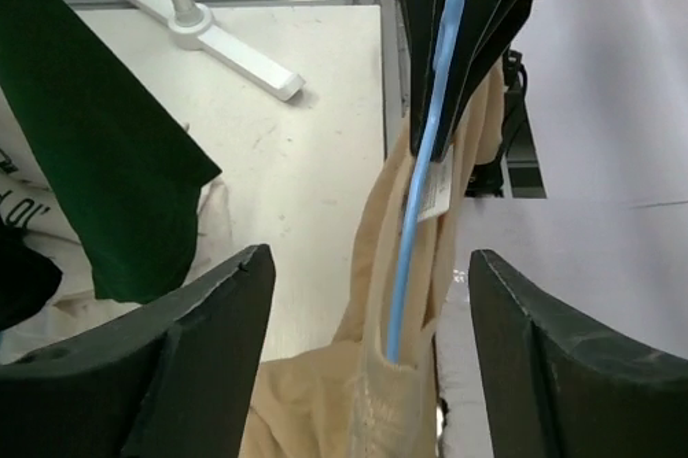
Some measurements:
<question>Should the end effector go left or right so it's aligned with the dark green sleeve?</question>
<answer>left</answer>
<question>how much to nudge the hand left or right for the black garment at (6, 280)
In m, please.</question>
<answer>0.238 to the left</answer>
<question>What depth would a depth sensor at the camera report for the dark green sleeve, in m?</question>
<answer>0.340</answer>
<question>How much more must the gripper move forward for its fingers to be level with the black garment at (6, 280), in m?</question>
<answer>0.092</answer>
